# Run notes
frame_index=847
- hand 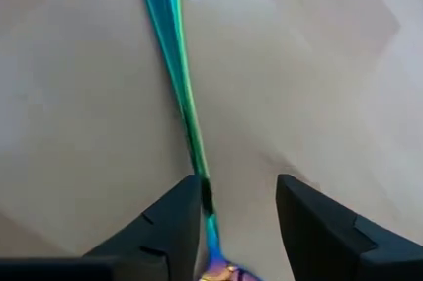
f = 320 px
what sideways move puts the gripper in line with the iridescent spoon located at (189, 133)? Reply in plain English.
To be in line with the iridescent spoon located at (189, 133), the fingertips should slide 2.1 centimeters to the left.
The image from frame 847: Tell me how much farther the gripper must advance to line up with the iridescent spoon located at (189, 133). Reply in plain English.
Only counting the approach direction, the iridescent spoon located at (189, 133) is forward of the fingertip plane by 2.0 centimeters.
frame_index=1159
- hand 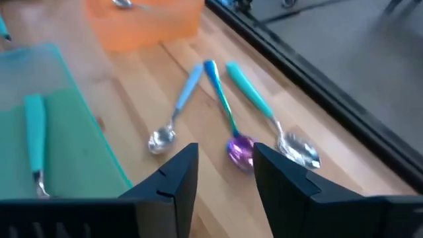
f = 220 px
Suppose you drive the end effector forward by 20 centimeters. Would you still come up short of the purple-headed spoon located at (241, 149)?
no
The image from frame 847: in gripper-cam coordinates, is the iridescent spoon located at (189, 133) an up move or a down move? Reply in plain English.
To point straight at the iridescent spoon located at (189, 133), the robot's hand shifts in its camera picture up.
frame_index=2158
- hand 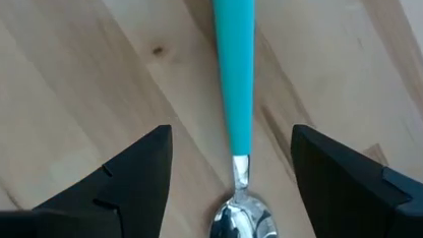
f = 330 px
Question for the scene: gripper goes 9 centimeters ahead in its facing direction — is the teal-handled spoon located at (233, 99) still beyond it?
no
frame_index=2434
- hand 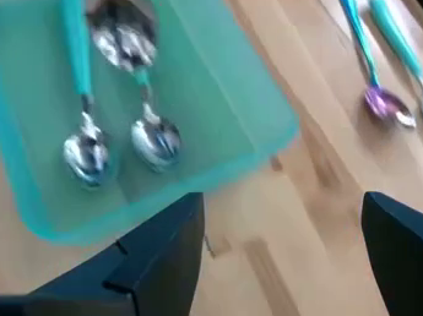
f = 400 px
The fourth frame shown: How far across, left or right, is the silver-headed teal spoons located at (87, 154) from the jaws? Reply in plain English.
The arm's lateral step to align the jaws with the silver-headed teal spoons located at (87, 154) is 13.6 centimeters to the left.
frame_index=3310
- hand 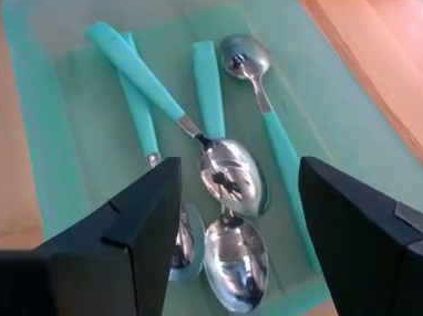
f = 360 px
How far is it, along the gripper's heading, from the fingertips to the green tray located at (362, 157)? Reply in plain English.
Looking down the gripper's axis, the fingertips are behind the green tray located at (362, 157) by 13.3 centimeters.
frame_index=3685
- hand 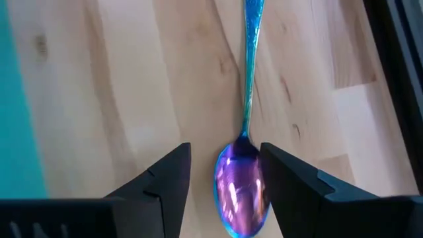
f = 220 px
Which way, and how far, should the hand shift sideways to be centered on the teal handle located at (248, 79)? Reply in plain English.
The left/right gap between the gripper fingers and the teal handle located at (248, 79) measures 2.1 centimeters to the right.
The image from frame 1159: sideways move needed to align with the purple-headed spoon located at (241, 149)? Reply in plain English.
The off-center distance of the purple-headed spoon located at (241, 149) from the gripper centerline is 2.4 centimeters to the right.
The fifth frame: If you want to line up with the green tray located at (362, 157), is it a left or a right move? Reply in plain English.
To center on the green tray located at (362, 157), the arm must translate right.
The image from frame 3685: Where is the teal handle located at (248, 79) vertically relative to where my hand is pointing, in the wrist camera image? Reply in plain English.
Looking through the wrist camera, the vertical separation between the gripper's forward line and the teal handle located at (248, 79) is 2.4 centimeters up.
